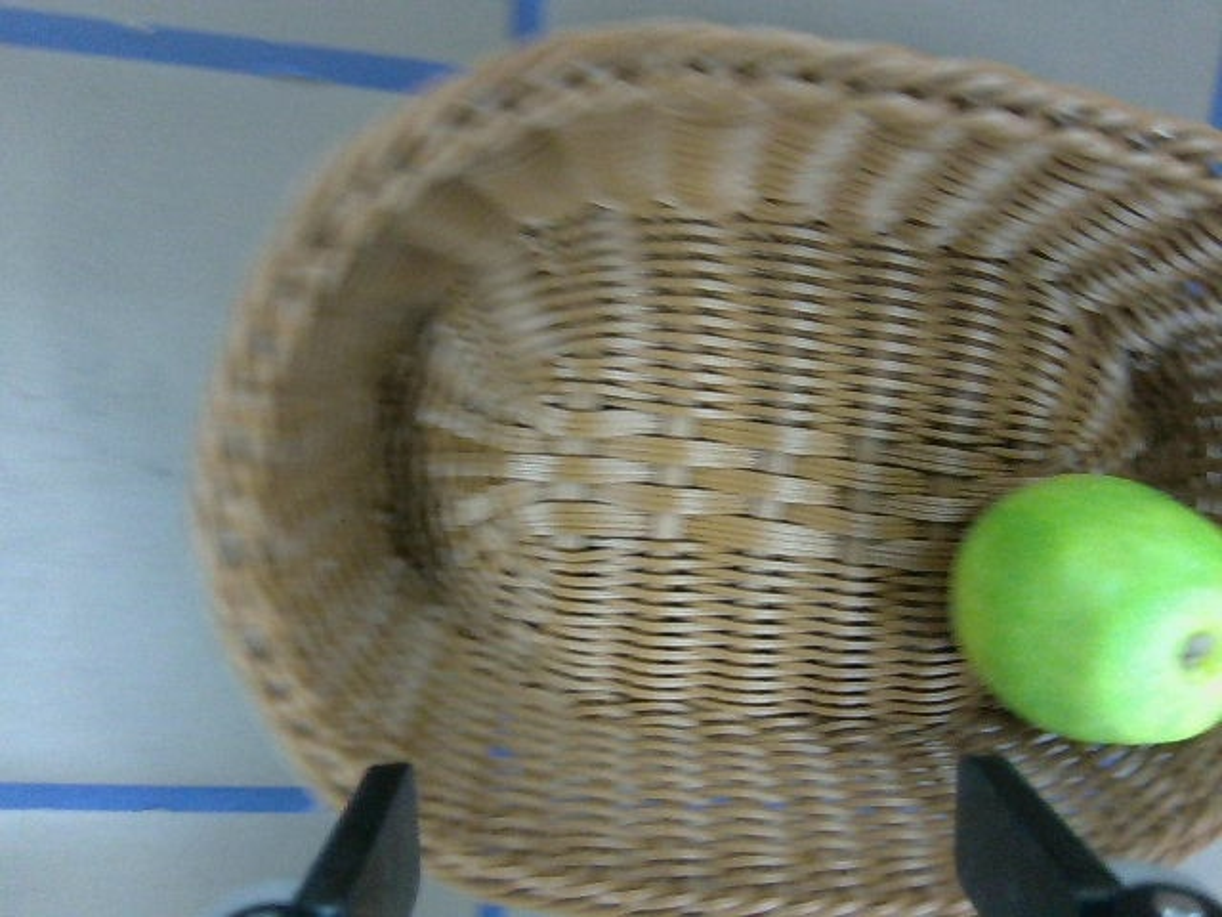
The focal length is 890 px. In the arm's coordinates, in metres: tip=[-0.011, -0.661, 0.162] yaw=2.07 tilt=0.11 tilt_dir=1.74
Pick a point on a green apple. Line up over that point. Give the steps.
Green apple: at (1089, 574)
Going straight down, the gripper lands at: (615, 587)
Error right in the picture ≈ 0.127 m
Error up in the picture ≈ 0.011 m
Picture right, in the arm's axes = (cos(yaw), sin(yaw)) = (cos(2.07), sin(2.07)) = (-0.479, 0.878)
Picture up, in the arm's axes = (-sin(yaw), cos(yaw)) = (-0.878, -0.479)
Move = error right * picture right + error up * picture up = 0.127 * (-0.479, 0.878) + 0.011 * (-0.878, -0.479) = (-0.070, 0.106) m
Target = tip + move = (-0.011, -0.661) + (-0.070, 0.106) = (-0.081, -0.555) m
Length of the move = sqrt((-0.070)^2 + 0.106^2) = 0.127 m
Lined up to begin with (within 0.02 m)? 0.127 >= 0.02, so no
